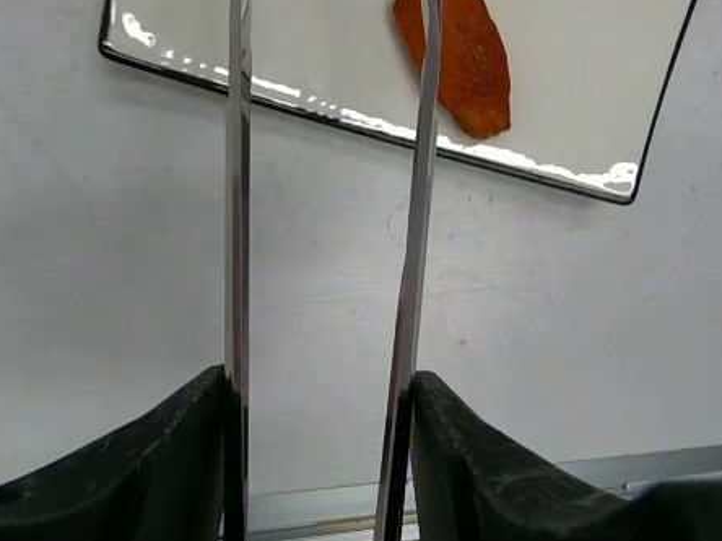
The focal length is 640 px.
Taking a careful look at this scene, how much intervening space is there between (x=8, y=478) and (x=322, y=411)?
0.145 meters

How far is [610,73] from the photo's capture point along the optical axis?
0.266m

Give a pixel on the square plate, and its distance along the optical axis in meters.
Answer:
(308, 13), 0.242 meters

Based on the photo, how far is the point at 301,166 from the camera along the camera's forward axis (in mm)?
266

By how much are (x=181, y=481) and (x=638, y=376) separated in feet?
0.885

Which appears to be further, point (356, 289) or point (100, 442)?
point (356, 289)

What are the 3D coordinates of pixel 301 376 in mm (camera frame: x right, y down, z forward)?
(-27, 48, 287)

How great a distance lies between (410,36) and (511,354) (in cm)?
14.8

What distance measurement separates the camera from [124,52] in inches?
8.85

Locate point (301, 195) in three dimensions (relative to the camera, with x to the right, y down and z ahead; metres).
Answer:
(-0.025, -0.031, 0.269)

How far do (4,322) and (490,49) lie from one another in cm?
22.3

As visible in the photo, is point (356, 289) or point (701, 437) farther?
point (701, 437)

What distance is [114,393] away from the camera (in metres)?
0.275

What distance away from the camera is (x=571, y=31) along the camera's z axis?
261mm

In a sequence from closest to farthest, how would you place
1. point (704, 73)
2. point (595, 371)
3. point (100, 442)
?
1. point (100, 442)
2. point (704, 73)
3. point (595, 371)

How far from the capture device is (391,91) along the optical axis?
253 mm

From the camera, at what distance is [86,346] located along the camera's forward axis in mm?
269

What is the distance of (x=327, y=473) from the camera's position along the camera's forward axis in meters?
0.300
